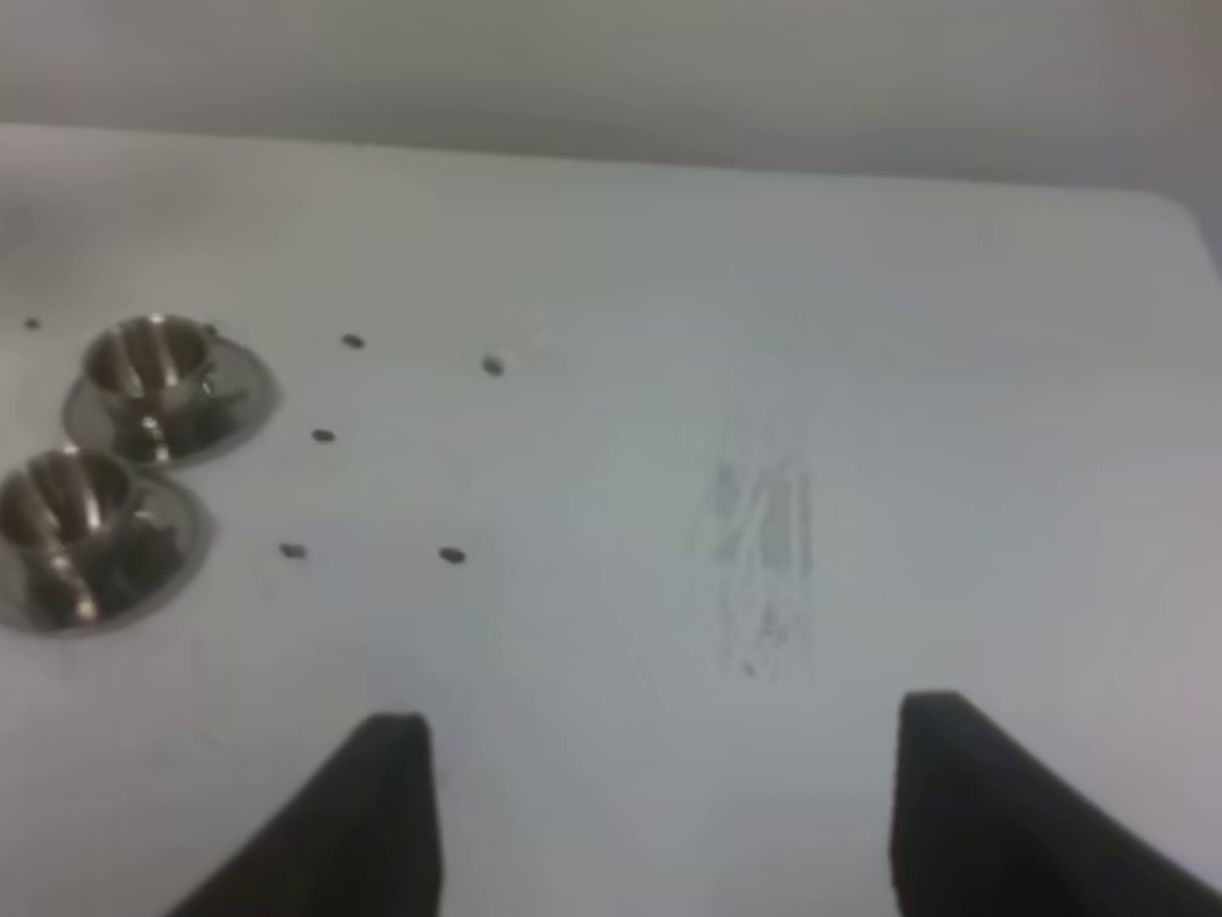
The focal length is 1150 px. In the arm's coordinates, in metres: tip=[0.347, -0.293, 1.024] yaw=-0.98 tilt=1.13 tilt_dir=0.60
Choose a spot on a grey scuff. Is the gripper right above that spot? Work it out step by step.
Grey scuff: at (764, 545)
Spot straight below the gripper: below the picture
Error right in the picture ≈ 0.065 m
Error up in the picture ≈ 0.272 m
Picture right, in the arm's axes = (cos(yaw), sin(yaw)) = (cos(-0.98), sin(-0.98)) = (0.557, -0.830)
Picture up, in the arm's axes = (-sin(yaw), cos(yaw)) = (0.830, 0.557)
Move = error right * picture right + error up * picture up = 0.065 * (0.557, -0.830) + 0.272 * (0.830, 0.557) = (0.262, 0.098) m
Target = tip + move = (0.347, -0.293) + (0.262, 0.098) = (0.609, -0.195) m
Length of the move = sqrt(0.262^2 + 0.098^2) = 0.280 m
Lined up (within 0.02 m)? 0.280 >= 0.02, so no
